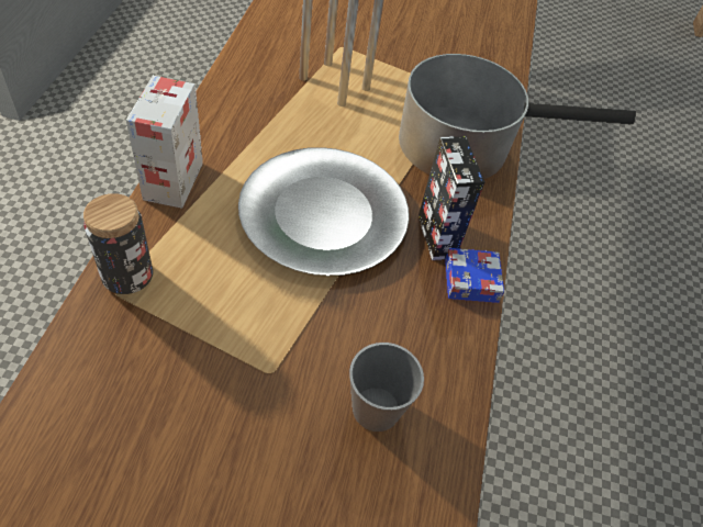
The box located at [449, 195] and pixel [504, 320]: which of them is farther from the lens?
Pixel [504, 320].
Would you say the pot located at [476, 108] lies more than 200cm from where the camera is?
No.
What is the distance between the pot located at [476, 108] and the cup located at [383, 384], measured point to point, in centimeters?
Approx. 60cm.
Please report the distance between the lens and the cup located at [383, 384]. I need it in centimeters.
Approx. 86cm.
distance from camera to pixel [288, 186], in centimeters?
Approx. 107cm.
